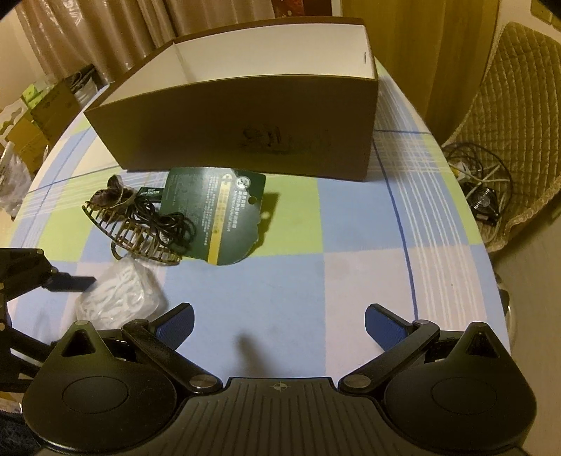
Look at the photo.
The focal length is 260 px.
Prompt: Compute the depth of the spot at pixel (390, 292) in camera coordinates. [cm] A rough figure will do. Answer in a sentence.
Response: From the viewpoint of this photo, the spot at pixel (390, 292) is 20 cm away.

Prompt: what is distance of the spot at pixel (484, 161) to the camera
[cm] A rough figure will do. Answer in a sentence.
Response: From where the picture was taken, the spot at pixel (484, 161) is about 57 cm away.

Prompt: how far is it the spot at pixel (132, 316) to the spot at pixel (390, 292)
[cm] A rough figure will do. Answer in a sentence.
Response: The segment joining the spot at pixel (132, 316) and the spot at pixel (390, 292) has a length of 22 cm.

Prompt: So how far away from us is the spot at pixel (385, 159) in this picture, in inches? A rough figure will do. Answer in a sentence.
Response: The range from the camera to the spot at pixel (385, 159) is 11 in.

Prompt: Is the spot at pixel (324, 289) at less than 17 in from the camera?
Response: yep

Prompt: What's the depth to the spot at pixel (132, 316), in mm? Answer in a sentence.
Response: The spot at pixel (132, 316) is at a depth of 196 mm.

